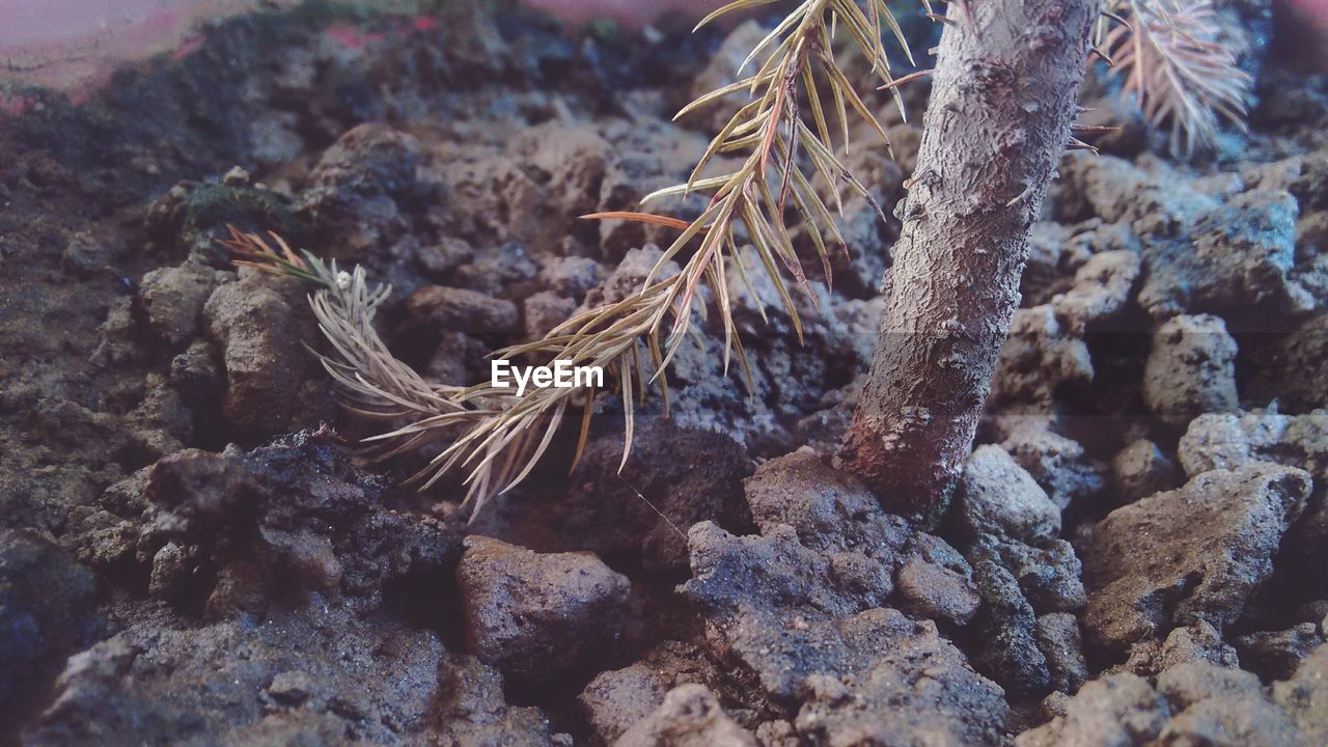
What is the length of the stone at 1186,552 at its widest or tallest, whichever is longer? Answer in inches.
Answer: 1.4in
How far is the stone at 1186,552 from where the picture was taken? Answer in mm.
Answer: 118mm
